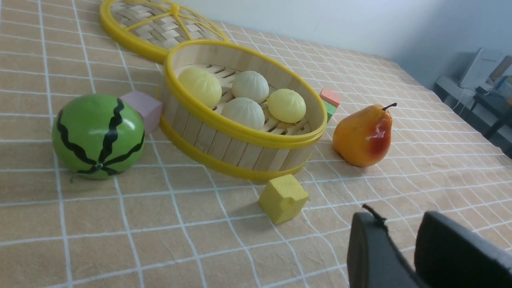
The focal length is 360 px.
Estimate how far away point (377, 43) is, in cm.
108.5
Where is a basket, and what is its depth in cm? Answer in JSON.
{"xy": [251, 154], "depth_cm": 39.8}
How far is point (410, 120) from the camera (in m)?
0.79
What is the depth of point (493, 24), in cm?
125.9
